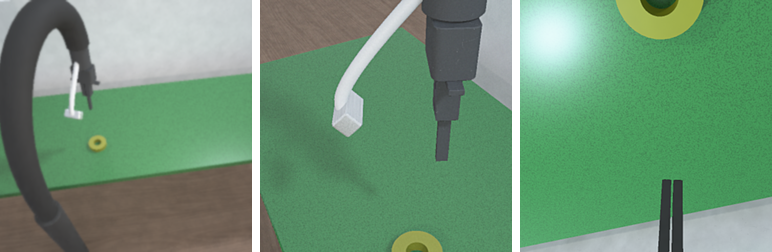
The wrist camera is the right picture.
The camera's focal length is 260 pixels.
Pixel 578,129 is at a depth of 353 mm.
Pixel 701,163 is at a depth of 376 mm.
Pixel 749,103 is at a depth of 296 mm.
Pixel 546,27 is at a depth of 262 mm.
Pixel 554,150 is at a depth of 387 mm.
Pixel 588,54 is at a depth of 276 mm.
